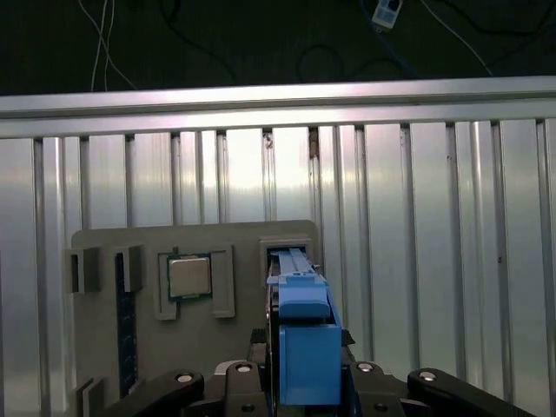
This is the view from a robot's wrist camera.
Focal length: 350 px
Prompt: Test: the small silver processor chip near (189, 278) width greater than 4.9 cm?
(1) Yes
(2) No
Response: (2) No

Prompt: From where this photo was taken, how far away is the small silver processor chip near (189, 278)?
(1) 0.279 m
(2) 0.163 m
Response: (1) 0.279 m

